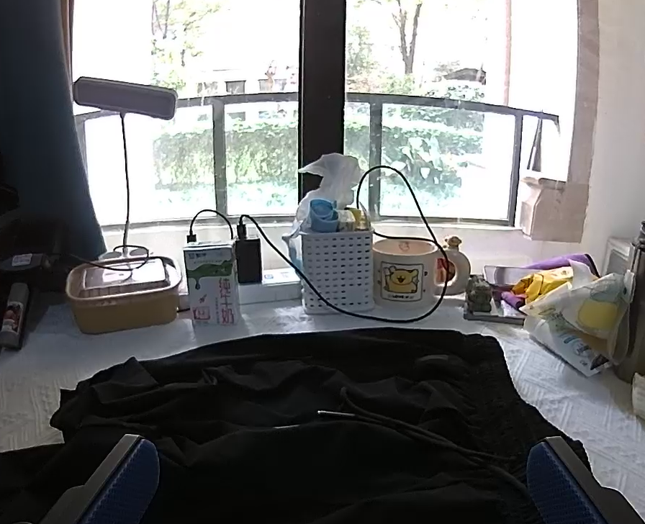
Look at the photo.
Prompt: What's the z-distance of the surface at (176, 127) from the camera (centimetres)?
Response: approx. 203.6 centimeters

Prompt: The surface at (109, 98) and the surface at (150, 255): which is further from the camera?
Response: the surface at (150, 255)

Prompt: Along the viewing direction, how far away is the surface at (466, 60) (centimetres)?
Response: approx. 202.3 centimeters

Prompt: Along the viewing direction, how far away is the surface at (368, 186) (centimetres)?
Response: approx. 217.4 centimeters

